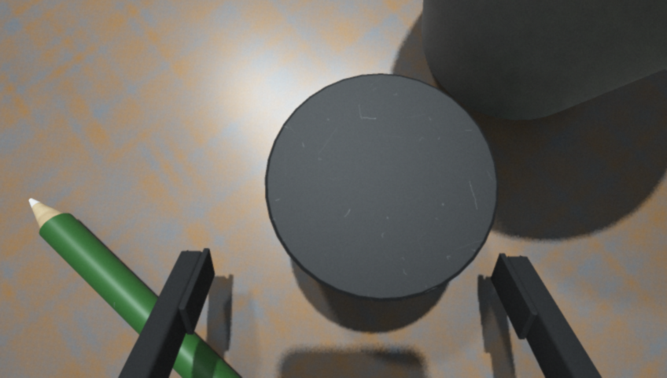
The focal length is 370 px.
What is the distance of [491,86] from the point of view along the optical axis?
101 millimetres

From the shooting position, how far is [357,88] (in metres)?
0.083

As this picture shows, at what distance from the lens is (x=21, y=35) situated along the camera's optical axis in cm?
13.5

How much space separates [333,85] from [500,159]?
0.217 feet

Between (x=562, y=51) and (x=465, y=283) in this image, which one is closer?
(x=562, y=51)

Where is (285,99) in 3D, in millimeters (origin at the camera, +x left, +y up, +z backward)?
(16, 30, -126)

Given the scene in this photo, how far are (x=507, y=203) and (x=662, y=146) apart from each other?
5.3 centimetres

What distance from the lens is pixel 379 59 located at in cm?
12.7

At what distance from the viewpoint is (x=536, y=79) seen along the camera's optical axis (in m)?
0.087

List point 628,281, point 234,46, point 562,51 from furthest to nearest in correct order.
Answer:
point 234,46 → point 628,281 → point 562,51

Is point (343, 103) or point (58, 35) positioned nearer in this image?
point (343, 103)

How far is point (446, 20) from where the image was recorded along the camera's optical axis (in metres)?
0.093

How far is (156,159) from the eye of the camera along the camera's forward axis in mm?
123

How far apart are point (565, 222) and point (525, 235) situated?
0.043 feet

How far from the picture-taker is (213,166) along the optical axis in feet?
0.401

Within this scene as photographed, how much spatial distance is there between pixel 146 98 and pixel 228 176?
4.1 cm

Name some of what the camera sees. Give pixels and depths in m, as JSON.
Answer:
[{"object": "pen", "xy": [119, 287], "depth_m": 0.106}, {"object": "cylinder", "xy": [381, 187], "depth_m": 0.078}]

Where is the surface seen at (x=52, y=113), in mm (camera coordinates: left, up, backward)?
(98, 26, -128)
